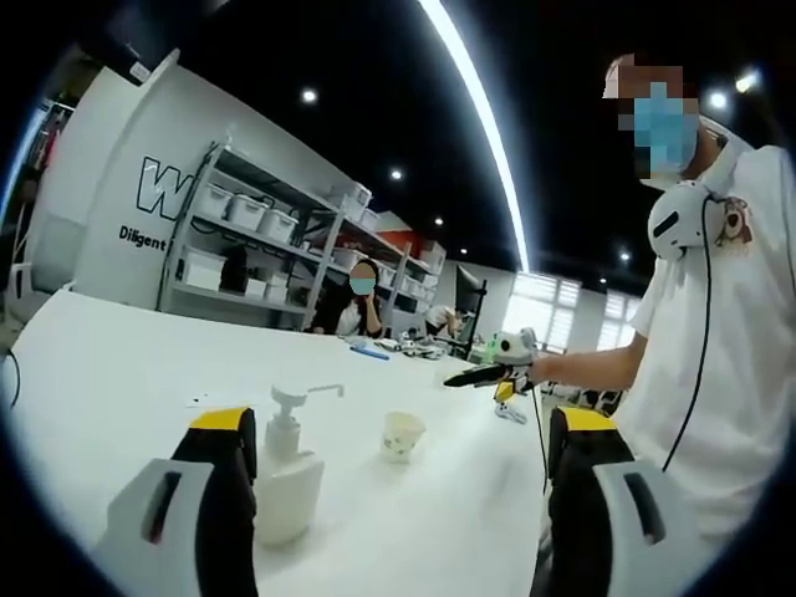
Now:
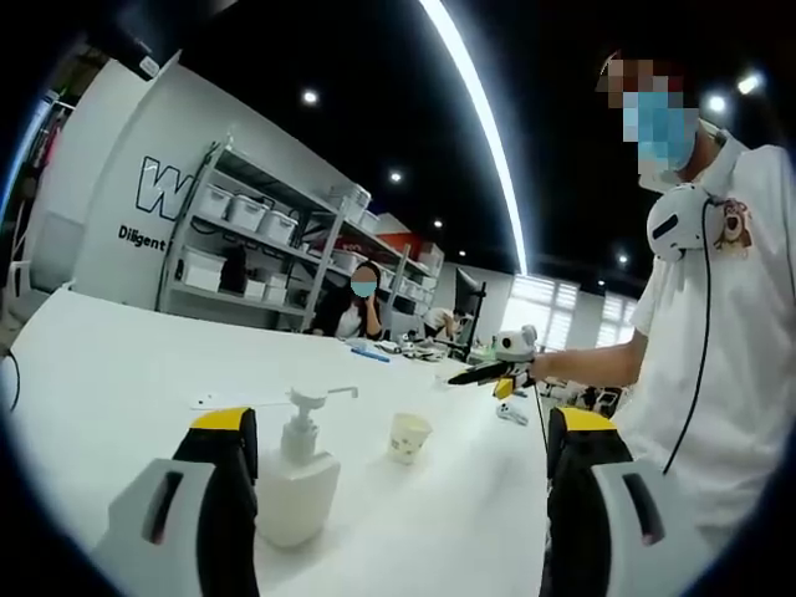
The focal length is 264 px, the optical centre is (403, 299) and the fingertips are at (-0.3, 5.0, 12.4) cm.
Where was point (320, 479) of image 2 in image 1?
[303, 477]
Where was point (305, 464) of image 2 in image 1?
[289, 462]
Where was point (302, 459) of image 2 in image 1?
[286, 457]
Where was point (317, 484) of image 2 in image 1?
[301, 482]
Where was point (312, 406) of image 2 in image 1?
[294, 403]
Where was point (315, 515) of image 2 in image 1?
[300, 513]
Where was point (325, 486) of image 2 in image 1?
[309, 485]
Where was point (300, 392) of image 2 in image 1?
[280, 389]
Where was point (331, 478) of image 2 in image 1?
[315, 476]
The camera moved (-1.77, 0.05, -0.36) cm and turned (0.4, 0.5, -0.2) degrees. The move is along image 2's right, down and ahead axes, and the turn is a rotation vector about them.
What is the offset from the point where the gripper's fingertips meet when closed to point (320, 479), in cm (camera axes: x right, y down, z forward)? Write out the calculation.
Same point in image 1: (303, 477)
Lens distortion: too large to triangulate
Depth ≈ 19.2 cm
Right of the camera ≈ -7.7 cm
Down from the camera ≈ 16.5 cm
Offset = (right, down, depth) − fingertips = (-7.7, 16.5, 19.2) − (-0.3, 5.0, 12.4) = (-7.4, 11.5, 6.8) cm
Would the fingertips close on that exact spot? no
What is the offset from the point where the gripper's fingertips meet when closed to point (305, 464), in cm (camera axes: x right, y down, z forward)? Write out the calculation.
Same point in image 1: (289, 462)
Lens distortion: too large to triangulate
Depth ≈ 18.6 cm
Right of the camera ≈ -8.6 cm
Down from the camera ≈ 14.4 cm
Offset = (right, down, depth) − fingertips = (-8.6, 14.4, 18.6) − (-0.3, 5.0, 12.4) = (-8.3, 9.4, 6.2) cm
Would the fingertips close on that exact spot? no
